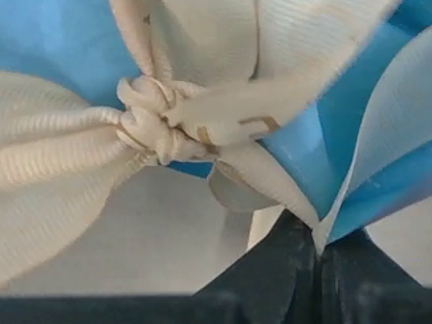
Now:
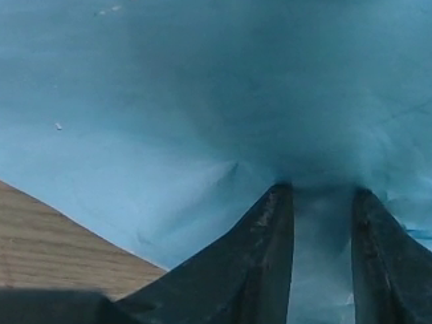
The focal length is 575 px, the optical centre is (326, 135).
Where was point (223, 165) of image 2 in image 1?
out of view
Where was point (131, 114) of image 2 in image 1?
out of view
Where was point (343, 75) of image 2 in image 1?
out of view
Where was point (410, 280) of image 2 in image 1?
on the gripper
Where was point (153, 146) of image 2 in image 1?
out of view
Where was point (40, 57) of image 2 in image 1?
out of view
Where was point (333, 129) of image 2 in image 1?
out of view
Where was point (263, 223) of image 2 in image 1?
on the gripper
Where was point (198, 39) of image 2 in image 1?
out of view
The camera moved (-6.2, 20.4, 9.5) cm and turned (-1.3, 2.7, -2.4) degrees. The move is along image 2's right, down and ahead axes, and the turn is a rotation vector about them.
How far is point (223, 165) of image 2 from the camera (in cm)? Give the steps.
Match in image 1: out of view, so can't triangulate
Estimated depth ≈ 14.1 cm
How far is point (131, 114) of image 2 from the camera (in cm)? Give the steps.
Match in image 1: out of view, so can't triangulate
Estimated depth ≈ 13.0 cm
